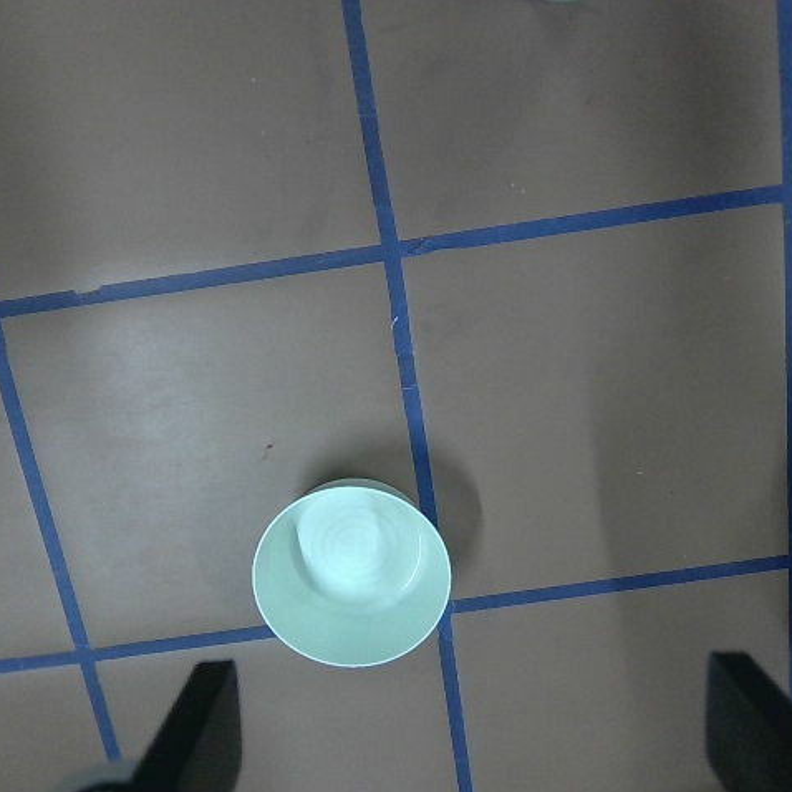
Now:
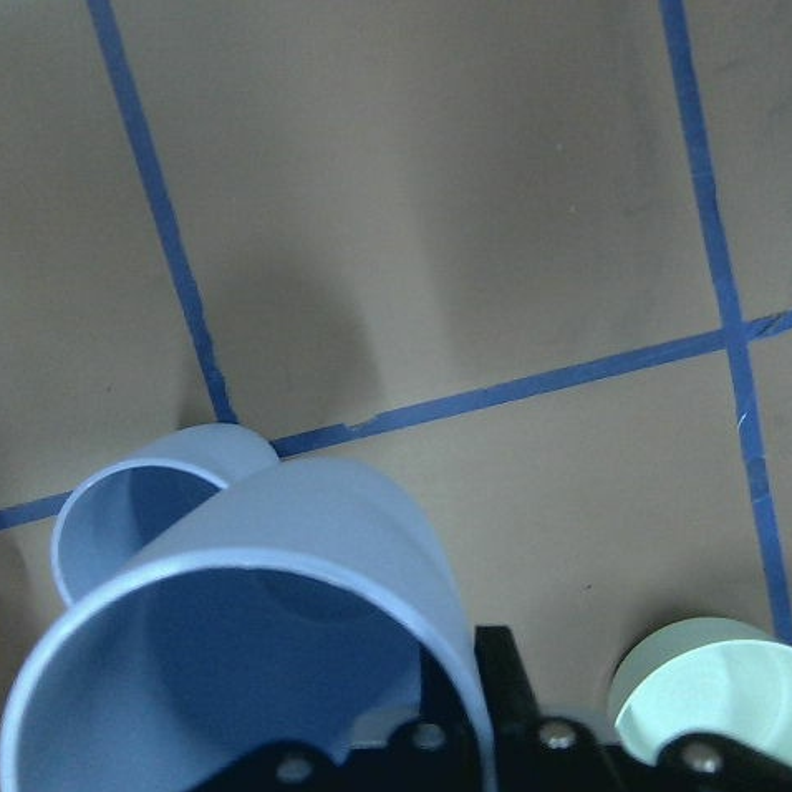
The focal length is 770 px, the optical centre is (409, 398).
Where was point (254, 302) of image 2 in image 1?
[3, 180]
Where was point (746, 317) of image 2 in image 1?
[400, 237]
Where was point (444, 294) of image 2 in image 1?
[158, 191]
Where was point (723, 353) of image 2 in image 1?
[381, 265]
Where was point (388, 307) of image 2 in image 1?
[112, 197]
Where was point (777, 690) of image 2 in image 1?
[417, 545]
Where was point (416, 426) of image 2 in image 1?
[133, 298]
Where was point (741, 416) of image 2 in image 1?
[394, 318]
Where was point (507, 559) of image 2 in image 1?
[205, 416]
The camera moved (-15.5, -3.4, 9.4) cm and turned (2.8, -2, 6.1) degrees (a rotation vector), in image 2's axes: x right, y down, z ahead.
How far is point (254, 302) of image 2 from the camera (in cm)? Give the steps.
Match in image 1: (3, 180)
Lens distortion: small
Without the rotation = (3, 180) rotated by (-2.8, 2, -6.1) degrees = (23, 265)
Disparity in x = 23 - 254 = -231 px
Pixels from centre = 23 - 409 = -386 px
Depth = (focal length · move right - pixels from centre · move ahead) / disparity = (770 · (-15.5) - (-386) · 9.4) / (-231) = (-11935 - (-3628.4)) / (-231) = -8306.6 / (-231) = 36.0 cm
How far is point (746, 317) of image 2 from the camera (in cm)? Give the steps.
Match in image 1: (400, 237)
Lens distortion: small
Without the rotation = (400, 237) rotated by (-2.8, 2, -6.1) degrees = (412, 276)
Disparity in x = 412 - 746 = -334 px
Pixels from centre = 412 - 409 = 3 px
Depth = (focal length · move right - pixels from centre · move ahead) / disparity = (770 · (-15.5) - 3 · 9.4) / (-334) = (-11935 - 28.2) / (-334) = -11963.2 / (-334) = 35.8 cm
